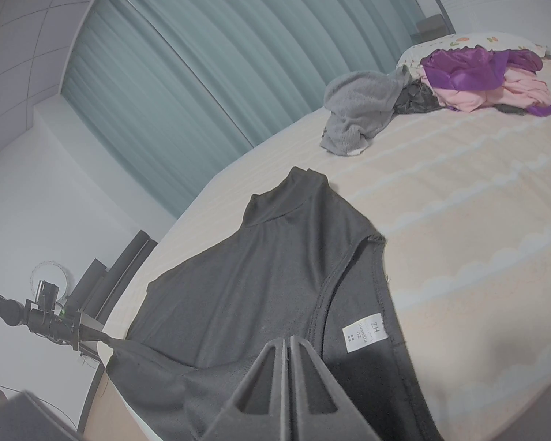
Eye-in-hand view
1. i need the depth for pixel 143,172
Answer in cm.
about 212.7 centimeters
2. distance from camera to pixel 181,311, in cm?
about 28.1 centimeters
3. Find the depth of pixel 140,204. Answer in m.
about 2.147 meters
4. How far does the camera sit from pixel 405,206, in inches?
about 6.8 inches
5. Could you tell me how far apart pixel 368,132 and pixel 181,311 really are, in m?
about 0.477 meters
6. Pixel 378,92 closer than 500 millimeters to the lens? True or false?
true
